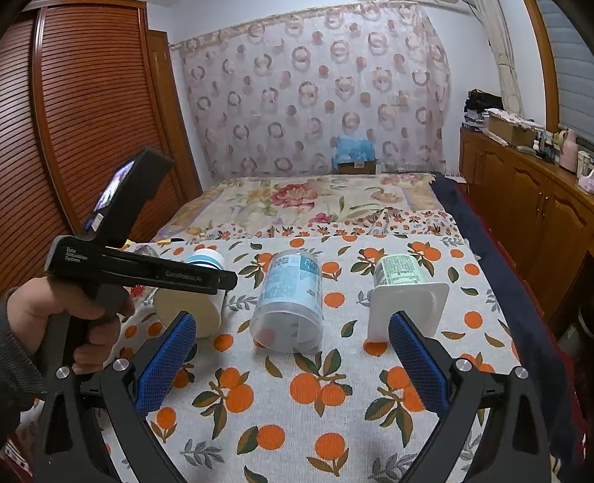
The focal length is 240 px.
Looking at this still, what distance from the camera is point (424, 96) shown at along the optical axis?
4.877 ft

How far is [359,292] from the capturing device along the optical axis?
0.801 feet

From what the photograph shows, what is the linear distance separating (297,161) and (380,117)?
2.745 feet

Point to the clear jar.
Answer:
(290, 300)

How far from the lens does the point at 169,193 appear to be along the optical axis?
122.8 centimetres

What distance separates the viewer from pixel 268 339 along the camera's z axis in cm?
18.6

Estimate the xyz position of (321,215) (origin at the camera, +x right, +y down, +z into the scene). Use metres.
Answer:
(0.102, -0.109, 1.002)

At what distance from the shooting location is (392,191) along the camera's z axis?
3.681 ft

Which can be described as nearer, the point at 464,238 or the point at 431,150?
the point at 464,238

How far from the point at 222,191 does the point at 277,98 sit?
1.074 m

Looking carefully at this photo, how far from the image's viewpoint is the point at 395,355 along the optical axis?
6.85 inches

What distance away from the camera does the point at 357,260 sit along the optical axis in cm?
28.7

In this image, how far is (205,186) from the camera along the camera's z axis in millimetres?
2284

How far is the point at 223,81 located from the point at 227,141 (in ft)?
1.946

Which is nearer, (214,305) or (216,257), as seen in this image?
(214,305)

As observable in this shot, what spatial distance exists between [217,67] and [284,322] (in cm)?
232.8

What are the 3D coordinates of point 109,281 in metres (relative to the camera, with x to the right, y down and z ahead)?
(-0.117, 0.024, 0.114)
